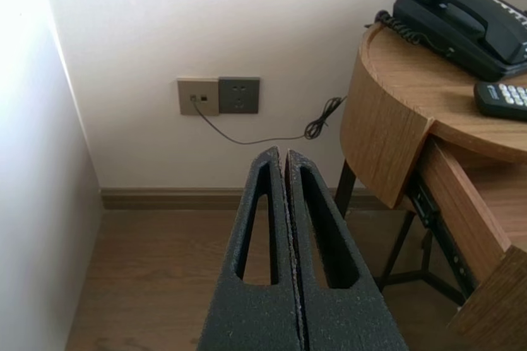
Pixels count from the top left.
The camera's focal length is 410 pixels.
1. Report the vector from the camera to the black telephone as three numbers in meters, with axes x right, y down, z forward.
(0.320, -0.176, 0.525)
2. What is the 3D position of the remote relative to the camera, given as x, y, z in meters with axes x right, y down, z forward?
(0.294, -0.085, 0.469)
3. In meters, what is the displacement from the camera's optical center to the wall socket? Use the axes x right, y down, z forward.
(-0.112, -0.184, 0.870)
